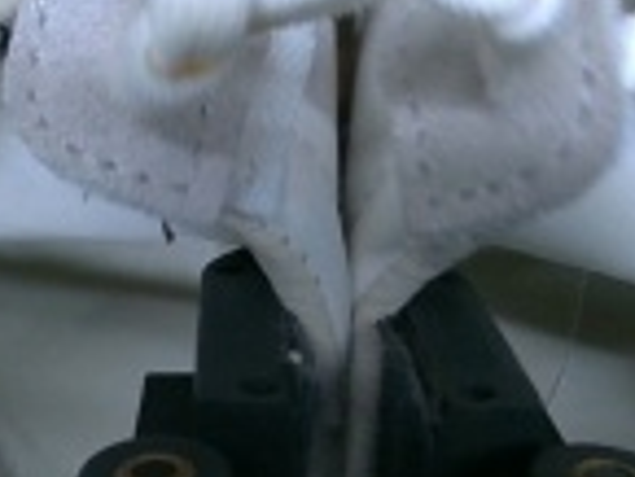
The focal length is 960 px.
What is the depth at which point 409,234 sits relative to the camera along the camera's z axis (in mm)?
92

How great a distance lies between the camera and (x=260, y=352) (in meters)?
0.08

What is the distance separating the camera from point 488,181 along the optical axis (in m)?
0.09

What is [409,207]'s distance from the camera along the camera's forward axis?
9.2 cm

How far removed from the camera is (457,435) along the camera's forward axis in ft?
0.26

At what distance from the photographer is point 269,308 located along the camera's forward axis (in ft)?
0.30
